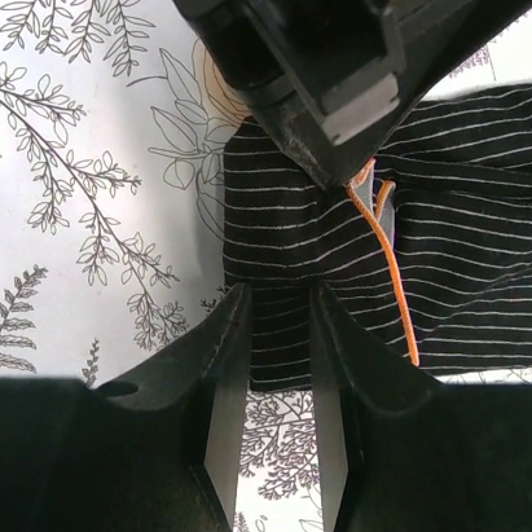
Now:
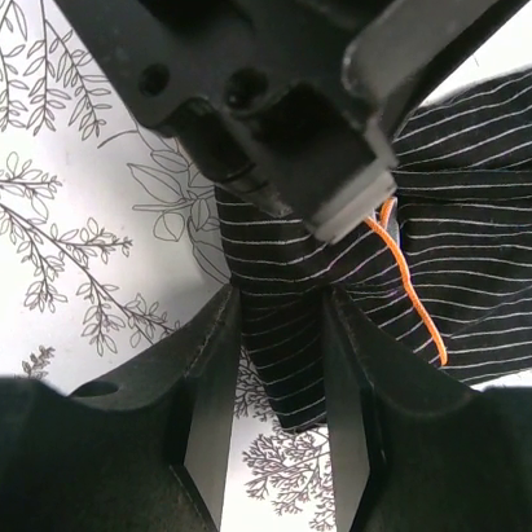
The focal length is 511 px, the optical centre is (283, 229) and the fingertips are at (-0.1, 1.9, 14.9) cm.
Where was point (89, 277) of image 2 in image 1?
[95, 208]
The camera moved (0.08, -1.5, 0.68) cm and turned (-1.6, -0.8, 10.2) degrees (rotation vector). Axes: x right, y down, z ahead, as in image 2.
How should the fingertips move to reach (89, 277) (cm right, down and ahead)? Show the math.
Match in image 1: (95, 208)
Lens distortion: small
With the camera's turn undone = (95, 208) rotated by (1.6, 0.8, -10.2) degrees = (101, 227)
Disparity in y = 227 - 277 = -50 px
Pixels from centre = 227 - 229 = -2 px
Depth = (focal length * move down - pixels from centre * move ahead) / disparity = (511 * (-1.5) - (-2) * 0.68) / (-50) = (-766.5 - (-1.36)) / (-50) = -765.14 / (-50) = 15.3 cm
Right of the camera = (x - centre x) * depth / focal length = (89 - 283) * 15.3 / 511 = -5.8 cm
Down from the camera = (y - centre y) * depth / focal length = (277 - 229) * 15.3 / 511 = 1.4 cm
Offset = (right, down, depth) - fingertips = (-5.8, 1.4, 15.3) - (-0.1, 1.9, 14.9) = (-5.7, -0.5, 0.4) cm
Between the fingers? no
